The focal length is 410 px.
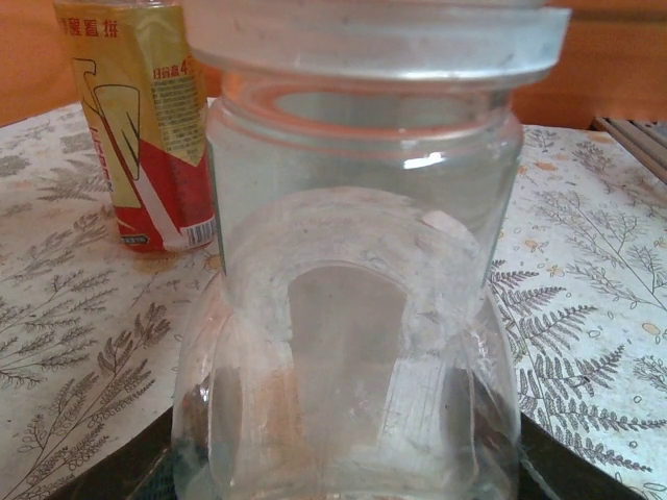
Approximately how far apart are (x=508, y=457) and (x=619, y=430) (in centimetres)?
14.2

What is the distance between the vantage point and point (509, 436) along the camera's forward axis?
63mm

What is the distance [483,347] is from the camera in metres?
0.198

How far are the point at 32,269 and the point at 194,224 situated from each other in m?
0.099

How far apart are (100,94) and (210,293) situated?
0.116 meters

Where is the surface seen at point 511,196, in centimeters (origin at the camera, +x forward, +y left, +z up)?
(34.3, -15.0, 4.5)

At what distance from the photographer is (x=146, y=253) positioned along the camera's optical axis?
0.259 metres

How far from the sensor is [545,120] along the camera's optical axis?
22.27 inches

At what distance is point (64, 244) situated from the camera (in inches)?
10.45

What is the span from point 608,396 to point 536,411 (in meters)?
0.036

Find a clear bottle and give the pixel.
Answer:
[354,313]

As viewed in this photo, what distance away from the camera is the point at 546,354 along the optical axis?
0.196m

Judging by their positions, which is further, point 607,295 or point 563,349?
point 607,295

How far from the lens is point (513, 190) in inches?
13.99

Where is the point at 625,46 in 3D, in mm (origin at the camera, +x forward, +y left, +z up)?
(505, -366, 255)

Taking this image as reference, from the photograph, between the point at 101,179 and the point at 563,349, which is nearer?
the point at 563,349

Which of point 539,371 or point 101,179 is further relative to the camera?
point 101,179

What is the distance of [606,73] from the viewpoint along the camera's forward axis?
524 mm
